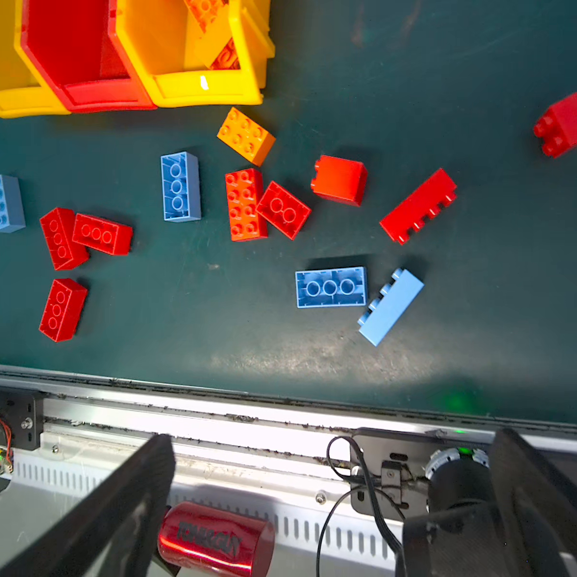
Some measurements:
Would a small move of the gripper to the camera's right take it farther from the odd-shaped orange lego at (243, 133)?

yes

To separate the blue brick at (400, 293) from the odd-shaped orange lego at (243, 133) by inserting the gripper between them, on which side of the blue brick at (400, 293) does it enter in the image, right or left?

left

